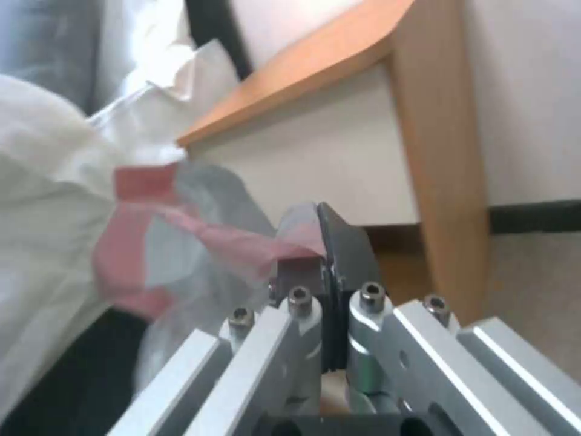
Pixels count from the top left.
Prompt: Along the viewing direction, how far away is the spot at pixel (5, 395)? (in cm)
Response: ~32.8cm

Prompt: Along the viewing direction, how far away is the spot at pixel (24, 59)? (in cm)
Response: ~51.1cm

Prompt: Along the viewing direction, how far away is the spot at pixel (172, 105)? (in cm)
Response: ~59.7cm

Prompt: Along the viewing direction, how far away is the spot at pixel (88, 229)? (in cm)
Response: ~42.7cm

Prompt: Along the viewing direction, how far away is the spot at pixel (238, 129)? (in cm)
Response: ~43.1cm

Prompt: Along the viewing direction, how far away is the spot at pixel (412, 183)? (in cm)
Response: ~32.5cm

